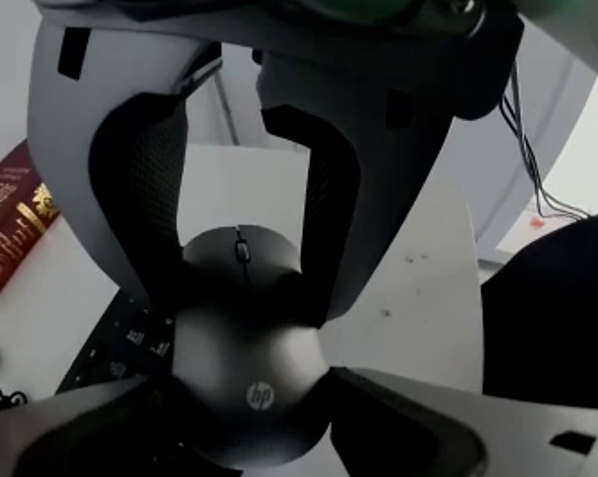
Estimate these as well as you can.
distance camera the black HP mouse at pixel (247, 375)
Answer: Approximately 7.3 centimetres
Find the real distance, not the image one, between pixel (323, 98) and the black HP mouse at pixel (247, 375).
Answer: Approximately 8.0 centimetres
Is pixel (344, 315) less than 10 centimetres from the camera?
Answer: No
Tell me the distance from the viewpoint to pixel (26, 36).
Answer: Approximately 22.8 centimetres
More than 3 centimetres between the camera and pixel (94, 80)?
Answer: Yes
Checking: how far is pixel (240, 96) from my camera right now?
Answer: Approximately 82.6 centimetres
